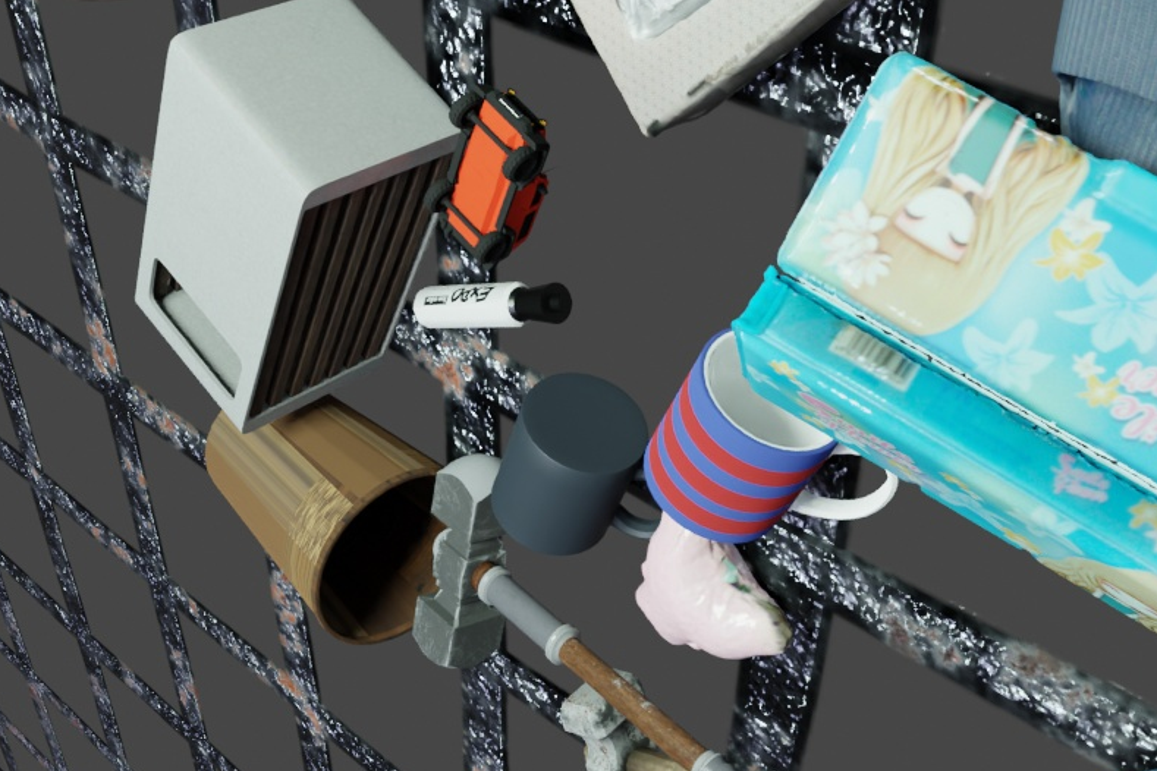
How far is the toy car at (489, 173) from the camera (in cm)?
69.9
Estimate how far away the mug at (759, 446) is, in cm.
63.9
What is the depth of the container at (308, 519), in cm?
91.5
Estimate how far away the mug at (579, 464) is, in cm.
75.0
